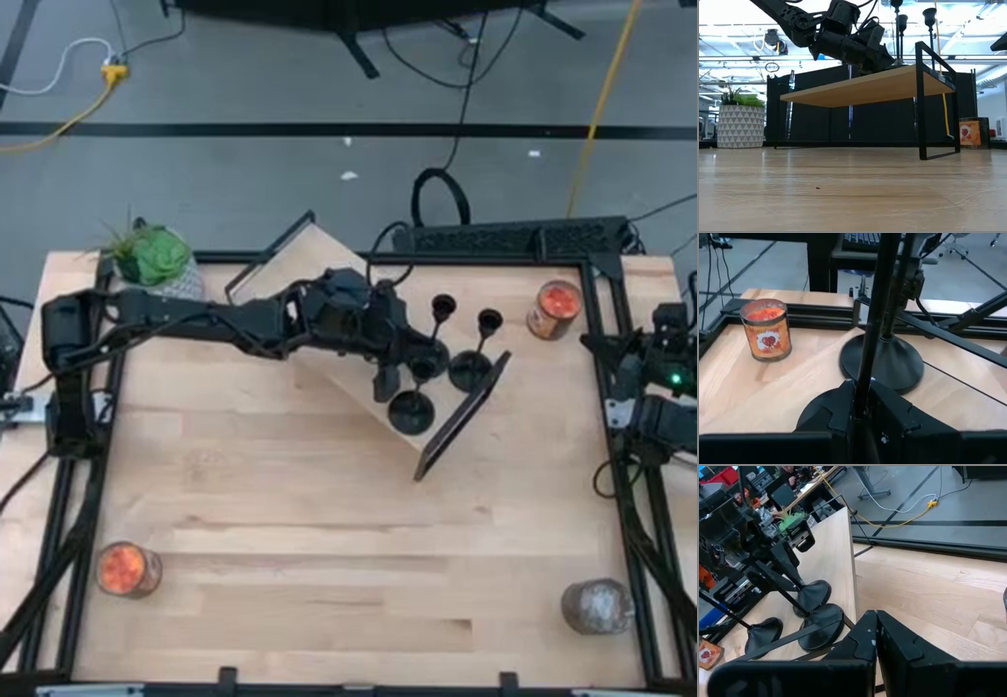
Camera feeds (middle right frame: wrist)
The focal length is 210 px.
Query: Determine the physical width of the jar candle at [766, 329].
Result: Around 7.0 centimeters across.
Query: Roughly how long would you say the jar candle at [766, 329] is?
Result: Maybe 11.4 centimeters.
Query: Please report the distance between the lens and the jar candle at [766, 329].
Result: 33.3 centimeters or so.
